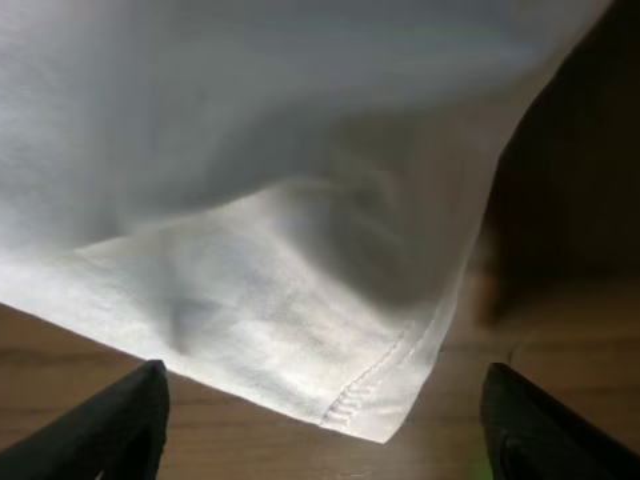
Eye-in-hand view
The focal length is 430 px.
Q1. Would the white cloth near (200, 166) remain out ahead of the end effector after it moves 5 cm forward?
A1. no

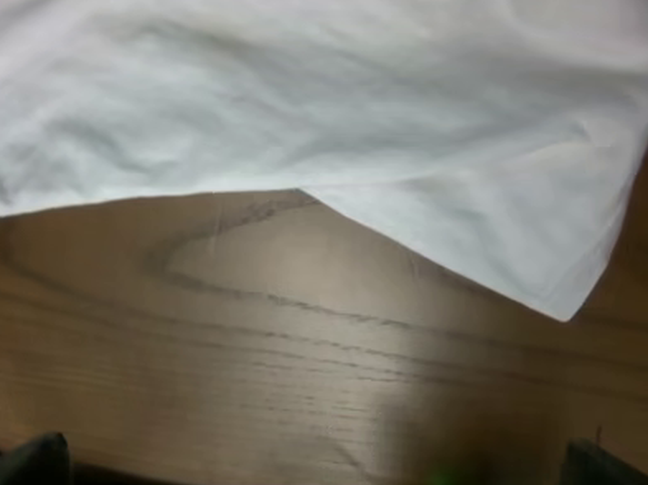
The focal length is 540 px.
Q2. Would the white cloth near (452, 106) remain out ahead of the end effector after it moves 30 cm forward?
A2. no

